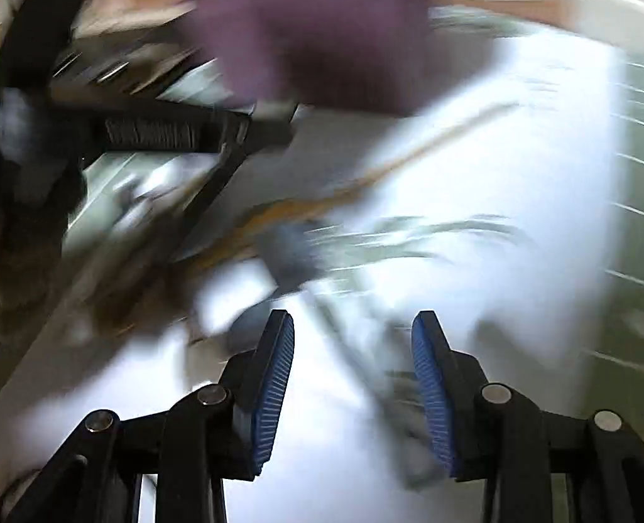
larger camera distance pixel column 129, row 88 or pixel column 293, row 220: pixel column 129, row 88
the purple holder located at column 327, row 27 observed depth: 21 centimetres
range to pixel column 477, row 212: 20 centimetres
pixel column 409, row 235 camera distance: 20 centimetres
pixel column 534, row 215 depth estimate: 19 centimetres
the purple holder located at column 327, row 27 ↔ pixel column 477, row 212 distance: 15 centimetres
